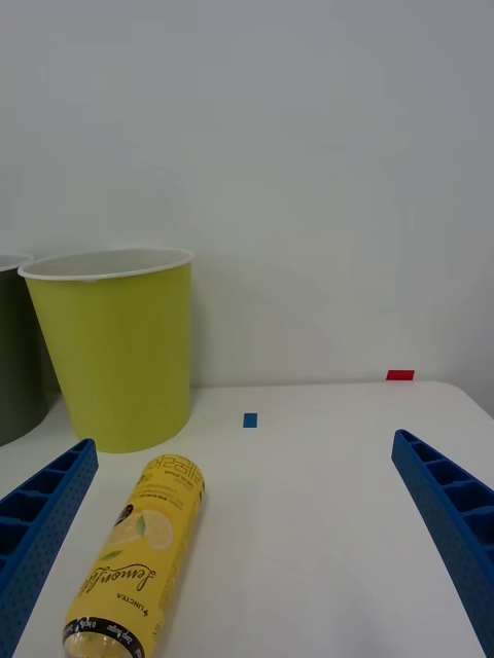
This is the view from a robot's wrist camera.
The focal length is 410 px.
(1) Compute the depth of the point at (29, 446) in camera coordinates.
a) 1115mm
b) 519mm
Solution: b) 519mm
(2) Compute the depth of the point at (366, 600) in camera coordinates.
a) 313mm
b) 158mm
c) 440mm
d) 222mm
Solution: a) 313mm
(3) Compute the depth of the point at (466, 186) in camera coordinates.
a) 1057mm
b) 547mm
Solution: b) 547mm
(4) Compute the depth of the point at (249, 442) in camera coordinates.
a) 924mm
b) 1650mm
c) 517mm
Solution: c) 517mm
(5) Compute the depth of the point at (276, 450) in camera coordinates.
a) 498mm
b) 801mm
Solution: a) 498mm
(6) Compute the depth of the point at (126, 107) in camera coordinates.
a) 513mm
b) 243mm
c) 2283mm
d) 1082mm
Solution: a) 513mm
